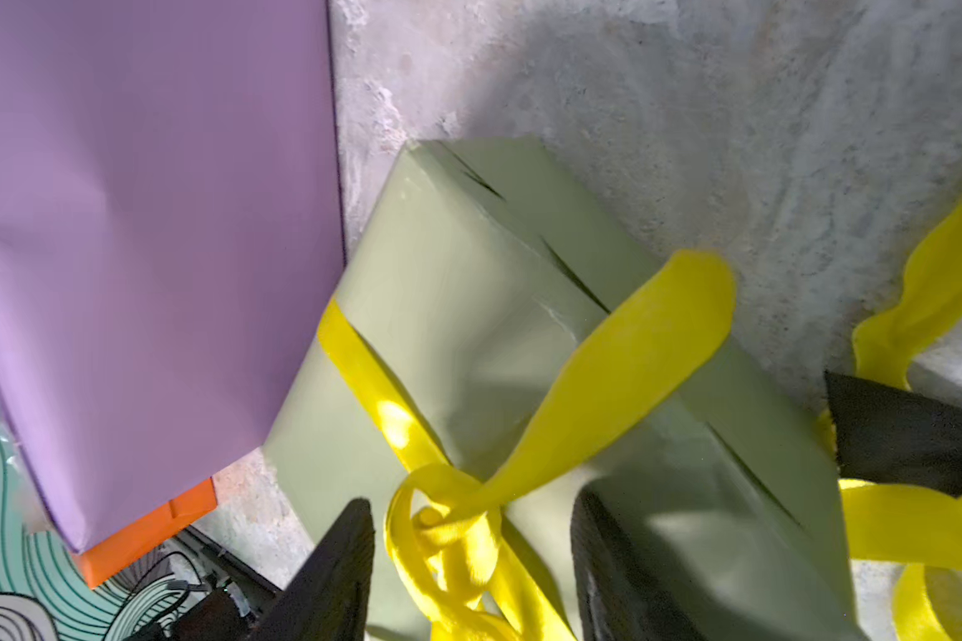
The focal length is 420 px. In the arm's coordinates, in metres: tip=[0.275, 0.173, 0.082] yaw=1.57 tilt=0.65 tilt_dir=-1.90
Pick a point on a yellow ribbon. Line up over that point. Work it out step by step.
Yellow ribbon: pixel (454, 558)
Going straight down, the gripper lands at: (470, 516)
Error right in the image ≈ -0.007 m
Error up in the image ≈ -0.018 m
Image right, in the arm's axes = (cos(yaw), sin(yaw)) = (cos(1.57), sin(1.57)) = (0.001, 1.000)
Image up, in the arm's axes = (-sin(yaw), cos(yaw)) = (-1.000, 0.001)
Move = error right * image right + error up * image up = -0.007 * (0.001, 1.000) + (-0.018) * (-1.000, 0.001) = (0.018, -0.007) m
New position = tip + move = (0.275, 0.173) + (0.018, -0.007) = (0.293, 0.166) m
Length of the move = sqrt(0.018^2 + (-0.007)^2) = 0.019 m
Lined up to begin with (within 0.02 m)? 0.019 < 0.02, so yes
